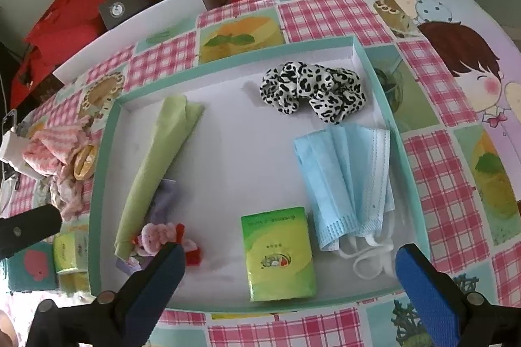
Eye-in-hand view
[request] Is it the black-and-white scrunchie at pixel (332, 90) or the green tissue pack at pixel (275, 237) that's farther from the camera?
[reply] the black-and-white scrunchie
